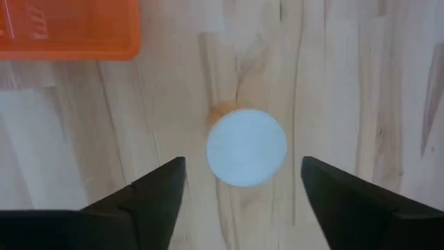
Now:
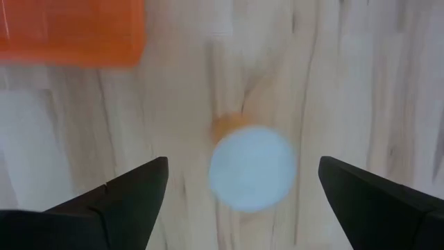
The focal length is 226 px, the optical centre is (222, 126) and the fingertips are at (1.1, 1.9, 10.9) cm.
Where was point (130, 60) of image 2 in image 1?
[129, 55]
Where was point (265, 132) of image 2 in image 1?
[257, 115]
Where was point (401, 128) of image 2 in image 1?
[388, 108]
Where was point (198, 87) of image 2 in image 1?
[193, 78]
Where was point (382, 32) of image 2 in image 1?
[365, 18]
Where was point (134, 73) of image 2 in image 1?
[134, 67]
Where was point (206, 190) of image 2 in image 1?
[206, 174]
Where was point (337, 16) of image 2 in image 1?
[322, 5]
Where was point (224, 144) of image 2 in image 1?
[218, 128]
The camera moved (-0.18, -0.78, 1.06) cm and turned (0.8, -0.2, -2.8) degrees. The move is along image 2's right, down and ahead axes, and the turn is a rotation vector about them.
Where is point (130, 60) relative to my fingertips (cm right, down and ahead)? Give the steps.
In image 1: (129, 55)
Lens distortion: small, but the parallax is too slight for a reliable depth
Depth by eye ≈ 10.5 cm
Right of the camera = (x - centre x) * depth / focal length = (130 - 222) * 10.5 / 226 = -4.3 cm
Down from the camera = (y - centre y) * depth / focal length = (60 - 126) * 10.5 / 226 = -3.1 cm
Offset = (right, down, depth) - fingertips = (-4.3, -3.1, 10.5) - (1.1, 1.9, 10.9) = (-5.4, -5.0, -0.4) cm
Between the fingers? no
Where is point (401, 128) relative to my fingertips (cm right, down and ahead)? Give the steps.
In image 1: (388, 108)
Lens distortion: small
Without the rotation = (388, 108) rotated by (-0.8, 0.2, 2.8) degrees = (390, 119)
Disparity in x = 390 - 401 = -11 px
Pixels from centre = 390 - 222 = 168 px
Depth = (focal length * move right - pixels from centre * move ahead) / disparity = (226 * (-0.18) - 168 * 1.06) / (-11) = (-40.68 - 178.08) / (-11) = -218.76 / (-11) = 19.9 cm
Right of the camera = (x - centre x) * depth / focal length = (401 - 222) * 19.9 / 226 = 15.8 cm
Down from the camera = (y - centre y) * depth / focal length = (128 - 126) * 19.9 / 226 = 0.2 cm
Offset = (right, down, depth) - fingertips = (15.8, 0.2, 19.9) - (1.1, 1.9, 10.9) = (14.7, -1.7, 9.0) cm
Between the fingers? no
